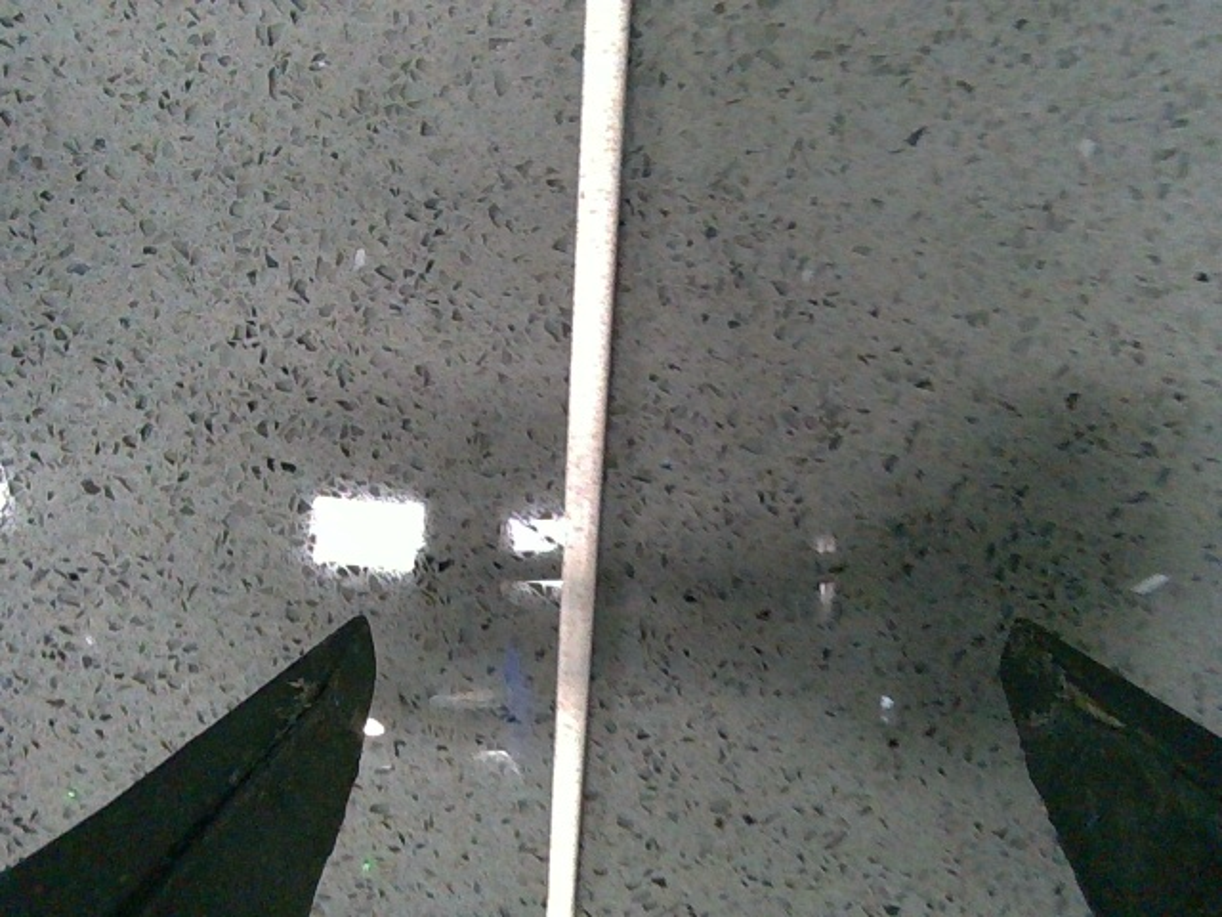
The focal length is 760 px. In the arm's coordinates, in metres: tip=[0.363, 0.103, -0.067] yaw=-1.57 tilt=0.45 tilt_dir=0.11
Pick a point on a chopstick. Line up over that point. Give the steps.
Chopstick: at (589, 440)
Spot straight below the gripper: (666, 577)
Offset right in the picture ≈ -0.014 m
Offset up in the picture ≈ 0.024 m
Picture right, in the arm's axes = (cos(yaw), sin(yaw)) = (cos(-1.57), sin(-1.57)) = (0.001, -1.000)
Picture up, in the arm's axes = (-sin(yaw), cos(yaw)) = (1.000, 0.001)
Move = offset right * picture right + offset up * picture up = -0.014 * (0.001, -1.000) + 0.024 * (1.000, 0.001) = (0.024, 0.014) m
New position = tip + move = (0.363, 0.103) + (0.024, 0.014) = (0.387, 0.117) m
Length of the move = sqrt(0.024^2 + 0.014^2) = 0.028 m
Lined up before the move (within 0.02 m)? 0.028 >= 0.02, so no
